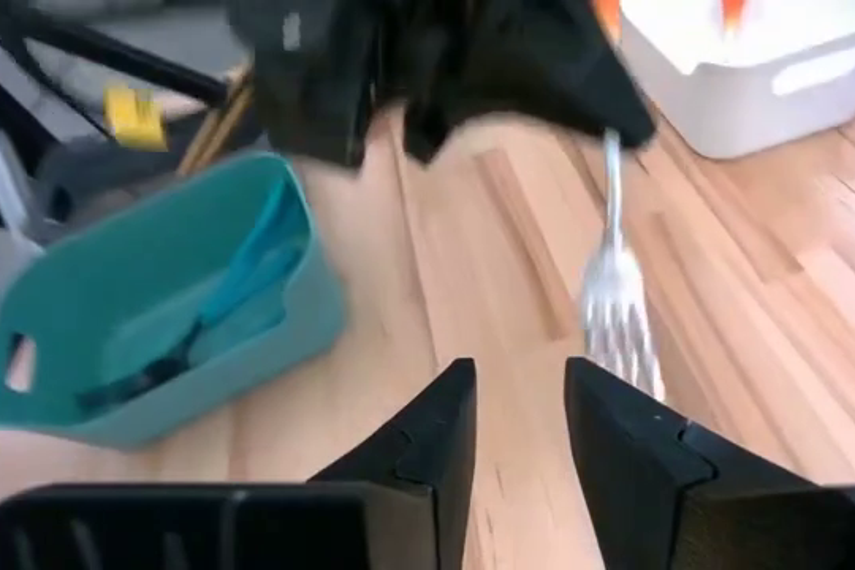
- Which side of centre, left or right, is the only one the part of the white tray at (776, 72) is present in? Format: JSON
- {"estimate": "right"}
- Which way should a virtual pan shift the view, left or right, so that the white tray at (776, 72) drifts toward the centre? Format: JSON
- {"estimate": "right"}
